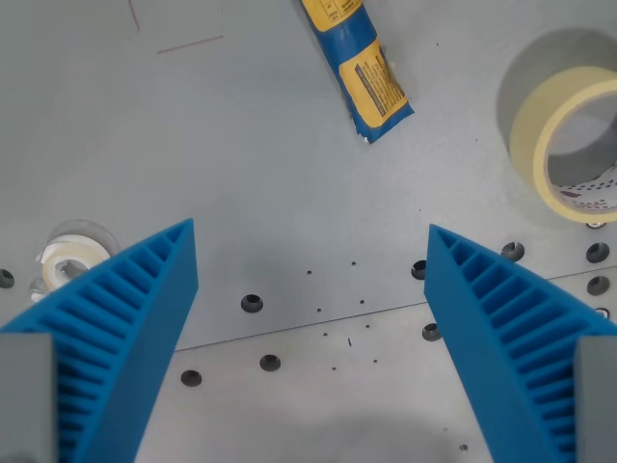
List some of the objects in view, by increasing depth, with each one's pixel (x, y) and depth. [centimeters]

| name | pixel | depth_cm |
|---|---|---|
| blue yellow packet | [344, 31] | 35.8 |
| beige masking tape roll | [535, 124] | 38.1 |
| clear tape roll | [85, 251] | 44.7 |

